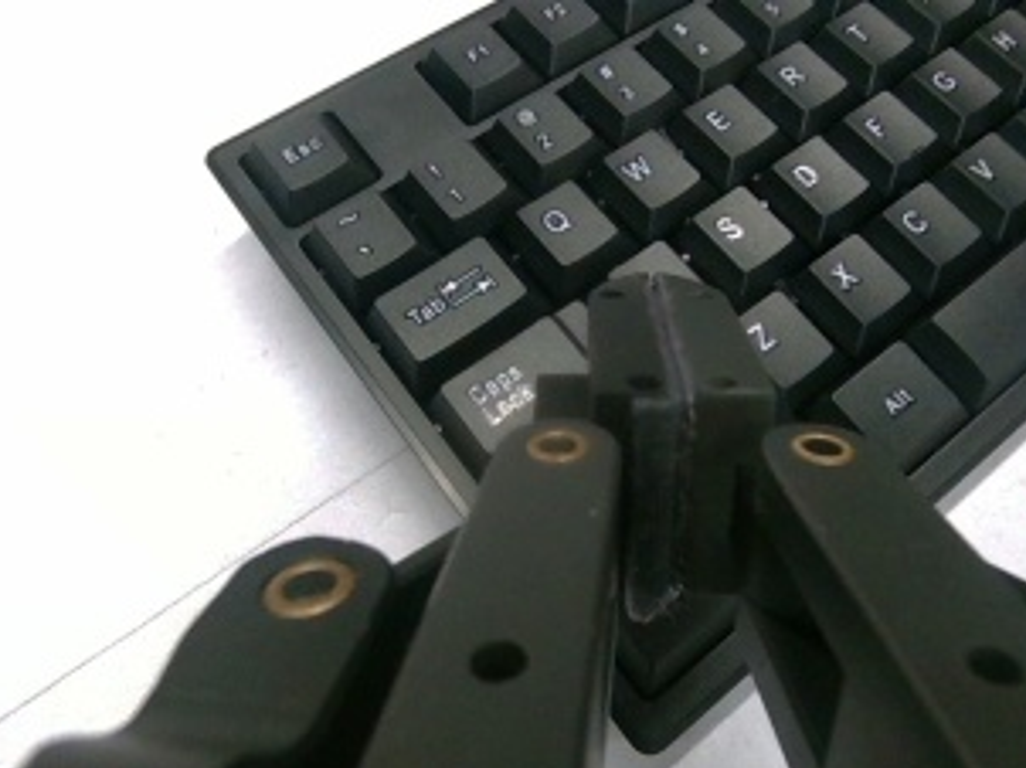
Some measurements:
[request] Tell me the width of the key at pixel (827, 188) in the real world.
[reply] 1.7 centimetres
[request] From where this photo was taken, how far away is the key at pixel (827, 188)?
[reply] 13.1 centimetres
